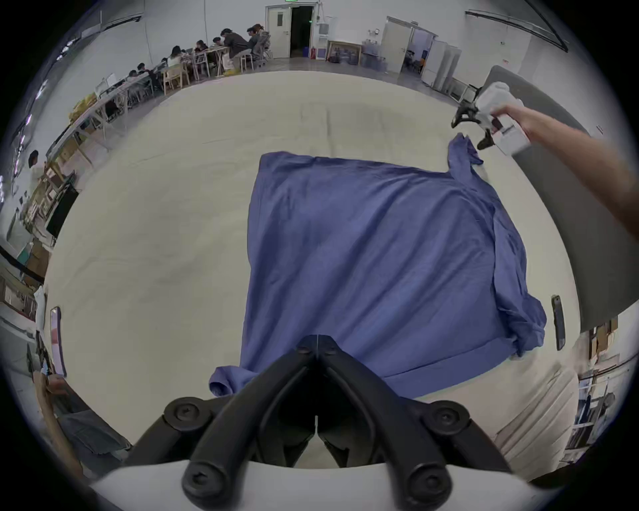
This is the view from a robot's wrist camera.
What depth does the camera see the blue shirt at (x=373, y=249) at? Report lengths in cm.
24.6 cm
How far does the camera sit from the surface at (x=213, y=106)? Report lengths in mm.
432 mm
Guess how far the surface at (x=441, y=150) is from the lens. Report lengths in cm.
38.8 cm
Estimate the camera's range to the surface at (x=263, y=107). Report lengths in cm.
41.0 cm
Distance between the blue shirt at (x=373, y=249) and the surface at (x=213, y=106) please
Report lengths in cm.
67.2 cm
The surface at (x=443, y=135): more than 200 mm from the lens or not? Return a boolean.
true
